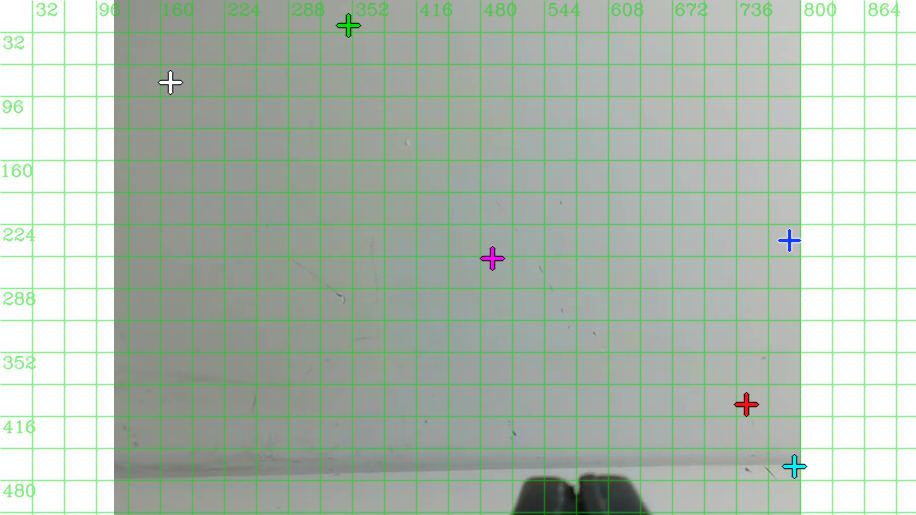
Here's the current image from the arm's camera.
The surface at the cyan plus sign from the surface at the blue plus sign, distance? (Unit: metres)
0.204 meters
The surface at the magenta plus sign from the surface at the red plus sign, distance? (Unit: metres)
0.256 meters
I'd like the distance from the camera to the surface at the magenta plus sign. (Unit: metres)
0.795 meters
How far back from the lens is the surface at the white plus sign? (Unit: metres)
0.809 meters
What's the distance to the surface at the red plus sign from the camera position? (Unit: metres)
0.782 meters
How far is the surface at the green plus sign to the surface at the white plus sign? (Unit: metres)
0.163 meters
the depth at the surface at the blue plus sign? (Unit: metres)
0.730 meters
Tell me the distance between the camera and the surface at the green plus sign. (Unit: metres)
0.763 meters
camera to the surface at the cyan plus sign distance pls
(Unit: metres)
0.778 meters
